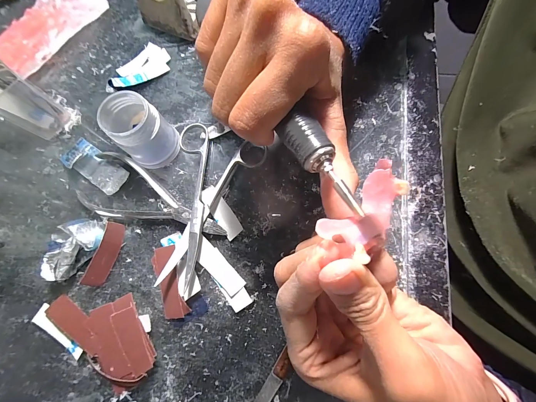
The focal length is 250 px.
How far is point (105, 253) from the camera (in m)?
0.192
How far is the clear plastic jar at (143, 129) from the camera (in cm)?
20.0
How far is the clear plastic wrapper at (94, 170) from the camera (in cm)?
21.5
